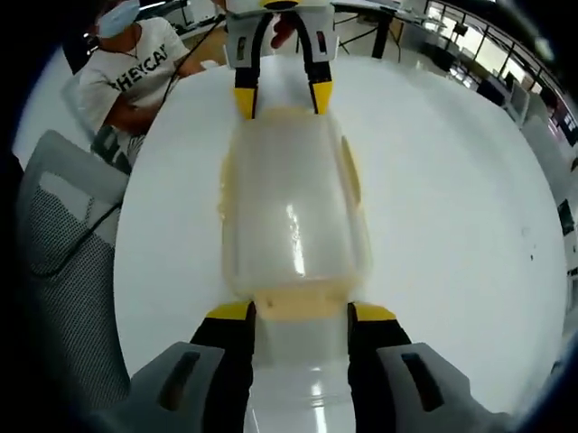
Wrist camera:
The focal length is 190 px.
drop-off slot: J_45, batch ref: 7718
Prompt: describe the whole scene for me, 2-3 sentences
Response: A fisheye view looks down on a white table with a curved edge, where a container with a translucent lid and tan edges sits between two grippers with yellow fingertips. Someone in a white printed T-shirt and a face mask is at the upper left. There's a grey mesh-backed chair on the left and bright windows at the upper right.

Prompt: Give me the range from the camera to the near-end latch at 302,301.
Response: 127 mm.

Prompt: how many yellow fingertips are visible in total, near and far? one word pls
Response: Four

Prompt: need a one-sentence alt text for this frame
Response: Two grippers face each other across a translucent-lidded container on a white table.

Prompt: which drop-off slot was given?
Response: The drop-off slot is J_45.

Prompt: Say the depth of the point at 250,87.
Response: 151 mm.

